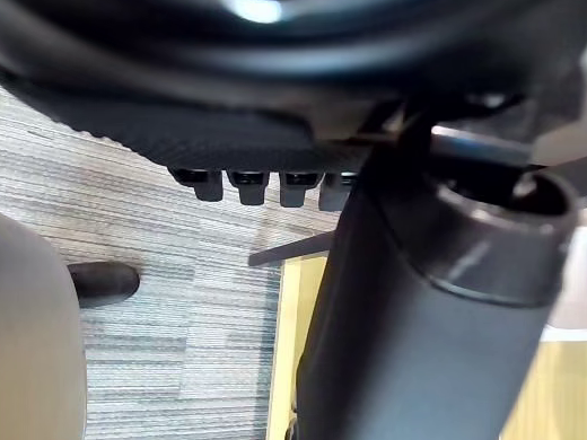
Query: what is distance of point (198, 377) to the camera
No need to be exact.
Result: Approximately 535 mm
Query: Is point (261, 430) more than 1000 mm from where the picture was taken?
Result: No
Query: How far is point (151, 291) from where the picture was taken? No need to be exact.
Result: Approximately 519 mm
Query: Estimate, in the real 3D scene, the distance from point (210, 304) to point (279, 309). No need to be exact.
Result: Approximately 124 mm
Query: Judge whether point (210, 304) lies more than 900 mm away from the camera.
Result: No
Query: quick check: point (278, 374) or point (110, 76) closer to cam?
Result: Point (110, 76)
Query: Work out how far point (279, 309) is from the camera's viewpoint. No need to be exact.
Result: Approximately 526 mm
